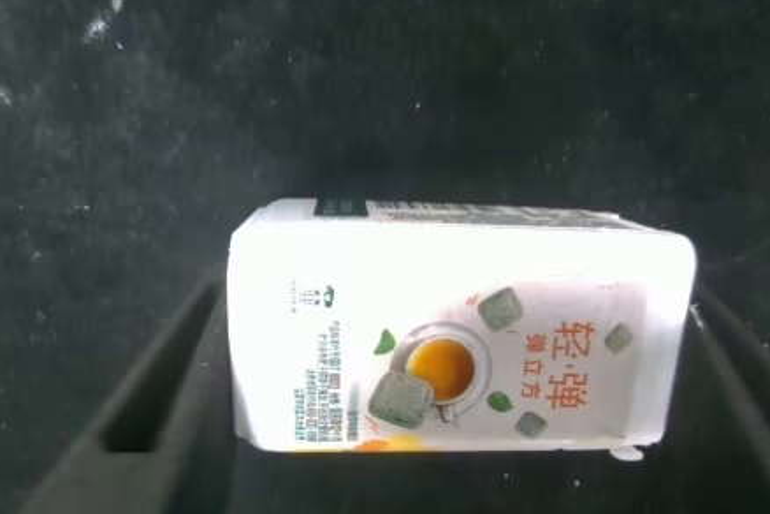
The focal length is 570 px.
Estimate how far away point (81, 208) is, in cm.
12.1
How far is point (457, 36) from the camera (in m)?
0.12
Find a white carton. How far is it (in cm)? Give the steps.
Location: (449, 326)
Endpoints: (229, 324), (681, 324)
Apparent size = 681 − 229 = 452 px
Physical size ≈ 7.6 cm
Depth = focal length × physical size / apparent size = 570 × 7.6 / 452 = 9.6 cm
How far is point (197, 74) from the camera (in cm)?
11.6
